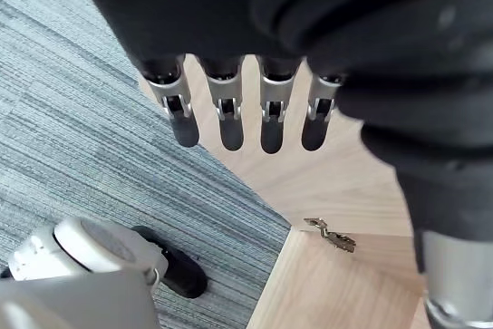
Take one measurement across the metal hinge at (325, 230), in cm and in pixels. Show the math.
Physical size ≈ 10.5 cm
Edge pixels: (306, 218), (353, 249)
Size in pixels = √((353 - 306)² + (249 - 218)²) = 56 px
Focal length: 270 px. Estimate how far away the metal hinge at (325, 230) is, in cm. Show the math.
Distance from the camera = focal length · physical size / size in pixels = 270 · 10.5 / 56 = 50.6 cm
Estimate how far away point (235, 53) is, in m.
0.066
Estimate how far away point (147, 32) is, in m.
0.063
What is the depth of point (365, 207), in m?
0.340
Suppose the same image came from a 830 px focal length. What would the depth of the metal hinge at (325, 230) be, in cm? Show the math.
Distance from the camera = focal length · physical size / size in pixels = 830 · 10.5 / 56 = 155.6 cm
